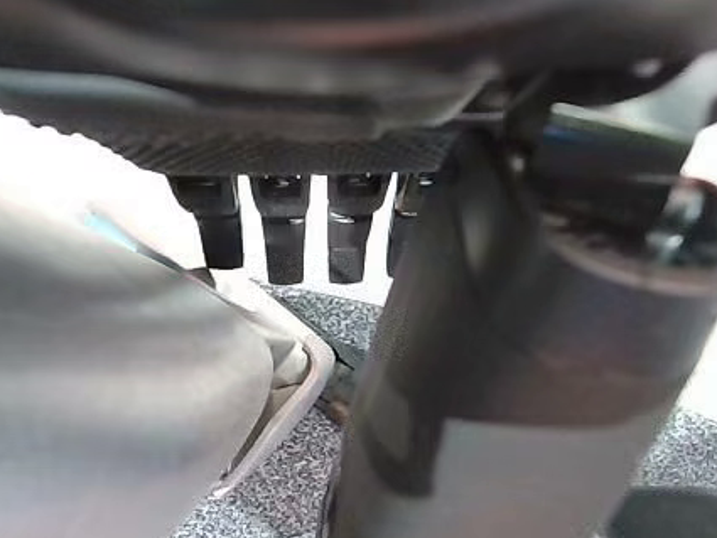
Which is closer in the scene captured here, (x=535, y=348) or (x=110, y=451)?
(x=535, y=348)

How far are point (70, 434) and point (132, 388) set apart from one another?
1.7cm

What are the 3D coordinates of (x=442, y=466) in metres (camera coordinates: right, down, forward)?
(0.012, 0.029, 0.074)

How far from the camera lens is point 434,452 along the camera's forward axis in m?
0.074

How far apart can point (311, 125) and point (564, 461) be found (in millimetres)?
55

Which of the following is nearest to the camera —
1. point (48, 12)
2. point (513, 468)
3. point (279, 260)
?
point (48, 12)

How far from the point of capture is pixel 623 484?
7.4 centimetres

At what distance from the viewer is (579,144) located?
5.7cm

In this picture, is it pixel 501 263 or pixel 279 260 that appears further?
pixel 279 260

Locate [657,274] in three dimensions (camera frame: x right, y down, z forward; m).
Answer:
(0.032, 0.001, 0.057)

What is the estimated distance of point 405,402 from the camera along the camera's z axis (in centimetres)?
7.6

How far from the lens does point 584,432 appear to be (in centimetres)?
6.7

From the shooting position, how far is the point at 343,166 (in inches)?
3.24

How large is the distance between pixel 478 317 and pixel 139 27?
0.159 feet

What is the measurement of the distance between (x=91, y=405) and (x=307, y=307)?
1.445 feet

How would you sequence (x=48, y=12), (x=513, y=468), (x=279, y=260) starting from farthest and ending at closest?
(x=279, y=260), (x=513, y=468), (x=48, y=12)

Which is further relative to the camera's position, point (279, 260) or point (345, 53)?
point (279, 260)

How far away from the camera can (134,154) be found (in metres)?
0.078

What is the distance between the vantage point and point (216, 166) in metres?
0.085

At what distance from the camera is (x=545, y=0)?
4.9 centimetres

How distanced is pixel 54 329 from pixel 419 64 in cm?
7.1

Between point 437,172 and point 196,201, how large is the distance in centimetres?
7.9

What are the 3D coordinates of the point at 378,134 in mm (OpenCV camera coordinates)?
(3, -17, 69)
